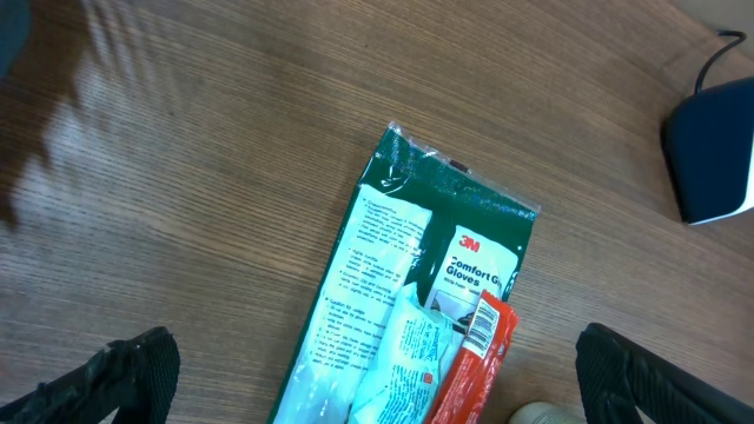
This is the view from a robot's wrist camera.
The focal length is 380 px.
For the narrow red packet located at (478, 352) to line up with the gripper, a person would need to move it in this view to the left.
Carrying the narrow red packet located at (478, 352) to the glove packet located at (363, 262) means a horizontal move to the left in the frame.
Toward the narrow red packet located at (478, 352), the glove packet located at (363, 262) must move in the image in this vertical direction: down.
